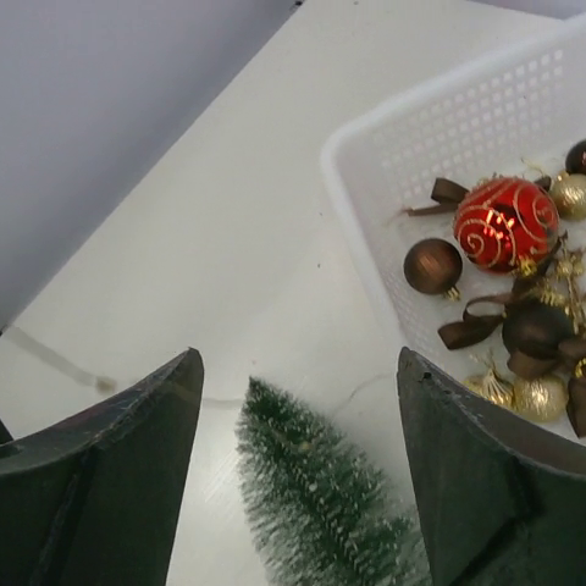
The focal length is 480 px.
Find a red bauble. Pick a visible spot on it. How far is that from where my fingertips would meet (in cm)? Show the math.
Where the fingertips would meet: at (300, 362), depth: about 14.9 cm
Red bauble: at (506, 222), depth: about 34.3 cm
Ahead = object depth - fingertip depth = 34.3 - 14.9 = 19.4 cm
Right of the fingertips: about 14.3 cm
Down from the fingertips: about -7.4 cm
Total distance = sqrt(ahead^2 + right^2 + down^2) = sqrt(19.4^2 + 14.3^2 + (-7.4)^2) = 25.2 cm
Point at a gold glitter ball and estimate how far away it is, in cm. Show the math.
Position in the image: (541, 397)
Edges: (514, 398), (568, 398)
Span in the image = 568 - 514 = 54 px
Real span: about 3.5 cm
Distance from the camera = focal length * real span / span in the image = 480 * 3.5 / 54 = 31.1 cm
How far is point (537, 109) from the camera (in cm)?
40.8
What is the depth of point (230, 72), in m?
0.680
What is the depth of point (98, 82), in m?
0.572
